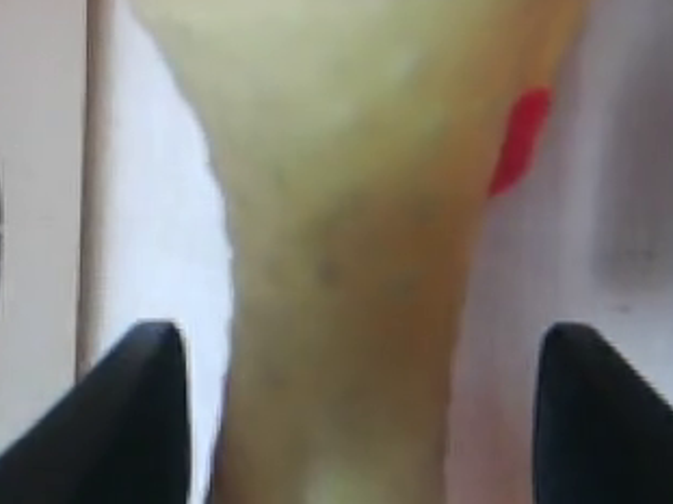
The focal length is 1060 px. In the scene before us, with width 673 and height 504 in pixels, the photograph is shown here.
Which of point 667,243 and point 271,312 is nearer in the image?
point 271,312

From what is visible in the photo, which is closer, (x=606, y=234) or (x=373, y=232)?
(x=373, y=232)

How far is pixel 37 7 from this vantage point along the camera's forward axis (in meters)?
0.181

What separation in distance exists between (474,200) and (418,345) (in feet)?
0.046

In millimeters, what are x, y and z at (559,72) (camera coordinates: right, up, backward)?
(31, 25, -144)

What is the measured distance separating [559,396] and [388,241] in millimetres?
37

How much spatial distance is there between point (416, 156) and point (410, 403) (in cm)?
2.6

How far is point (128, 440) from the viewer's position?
10.2 centimetres

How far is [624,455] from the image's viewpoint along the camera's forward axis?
0.311 feet

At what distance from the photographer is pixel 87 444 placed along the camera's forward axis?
0.301ft

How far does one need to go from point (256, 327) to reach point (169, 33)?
29 mm

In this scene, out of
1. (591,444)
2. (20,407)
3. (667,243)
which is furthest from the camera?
(20,407)

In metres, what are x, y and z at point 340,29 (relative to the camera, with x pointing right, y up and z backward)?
(0.000, 0.016, -0.076)

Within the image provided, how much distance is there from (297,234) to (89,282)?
125mm

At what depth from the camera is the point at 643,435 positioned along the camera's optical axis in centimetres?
9.3

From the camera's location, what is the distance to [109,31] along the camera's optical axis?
0.191 meters

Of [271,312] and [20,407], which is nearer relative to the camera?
[271,312]

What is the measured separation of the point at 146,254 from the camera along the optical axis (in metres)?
0.196

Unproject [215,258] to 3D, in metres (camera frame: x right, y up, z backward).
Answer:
(-0.021, -0.001, -0.186)

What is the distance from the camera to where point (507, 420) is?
15.9 centimetres

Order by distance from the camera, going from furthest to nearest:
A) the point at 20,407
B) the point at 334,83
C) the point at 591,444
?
the point at 20,407, the point at 591,444, the point at 334,83

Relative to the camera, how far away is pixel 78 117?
193 millimetres
